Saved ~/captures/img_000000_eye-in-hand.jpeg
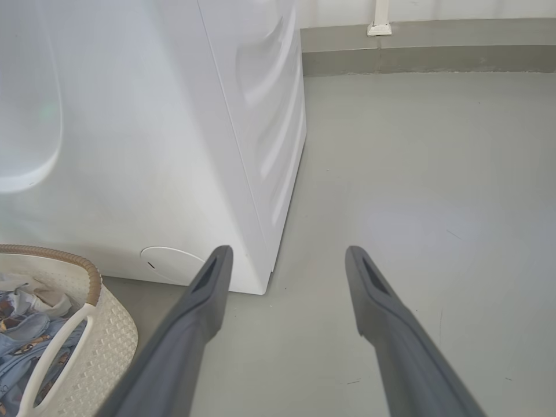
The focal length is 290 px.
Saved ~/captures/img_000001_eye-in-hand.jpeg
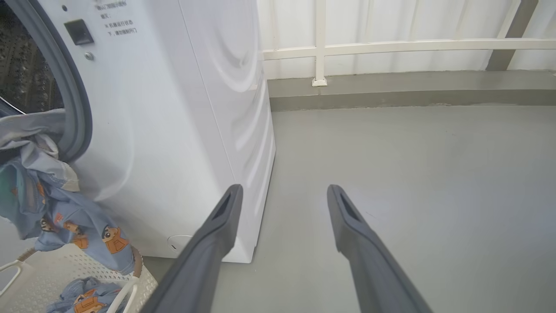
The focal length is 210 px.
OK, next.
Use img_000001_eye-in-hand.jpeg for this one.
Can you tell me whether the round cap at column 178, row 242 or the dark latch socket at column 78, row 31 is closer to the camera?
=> dark latch socket
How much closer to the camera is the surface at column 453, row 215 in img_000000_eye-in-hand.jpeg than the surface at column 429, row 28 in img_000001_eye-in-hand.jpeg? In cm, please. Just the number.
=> 39.3
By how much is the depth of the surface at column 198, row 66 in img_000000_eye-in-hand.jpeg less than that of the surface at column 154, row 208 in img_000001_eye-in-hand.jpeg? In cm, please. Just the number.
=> 15.6
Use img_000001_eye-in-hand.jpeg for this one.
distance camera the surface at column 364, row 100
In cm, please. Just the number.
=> 91.3
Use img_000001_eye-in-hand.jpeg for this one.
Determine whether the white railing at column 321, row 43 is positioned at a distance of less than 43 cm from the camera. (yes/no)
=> no
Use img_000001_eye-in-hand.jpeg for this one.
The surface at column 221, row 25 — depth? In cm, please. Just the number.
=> 30.0
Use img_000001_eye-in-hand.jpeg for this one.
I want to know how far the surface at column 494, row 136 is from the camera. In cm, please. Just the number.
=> 68.5
